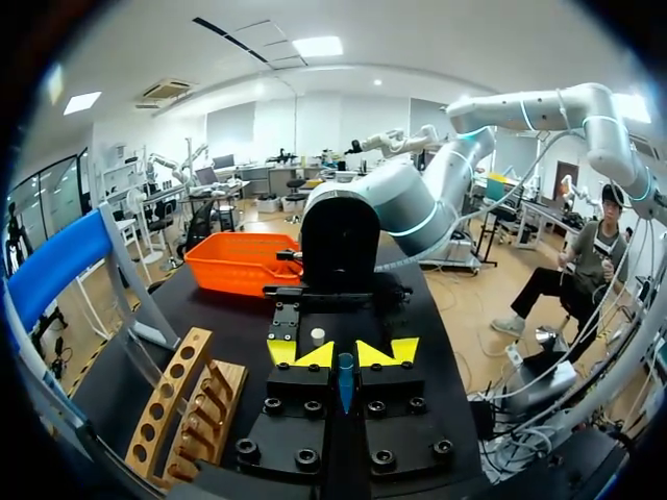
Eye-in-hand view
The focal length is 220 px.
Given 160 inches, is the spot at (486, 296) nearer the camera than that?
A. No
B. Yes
B
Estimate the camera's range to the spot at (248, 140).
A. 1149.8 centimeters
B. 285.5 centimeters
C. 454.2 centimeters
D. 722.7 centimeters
C
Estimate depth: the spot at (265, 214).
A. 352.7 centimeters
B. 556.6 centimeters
A
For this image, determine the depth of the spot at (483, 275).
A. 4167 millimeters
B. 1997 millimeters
B
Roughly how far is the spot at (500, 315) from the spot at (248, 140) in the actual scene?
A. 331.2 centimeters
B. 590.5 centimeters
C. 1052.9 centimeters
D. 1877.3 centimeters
B
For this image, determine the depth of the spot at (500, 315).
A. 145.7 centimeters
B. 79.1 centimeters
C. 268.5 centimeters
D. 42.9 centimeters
A
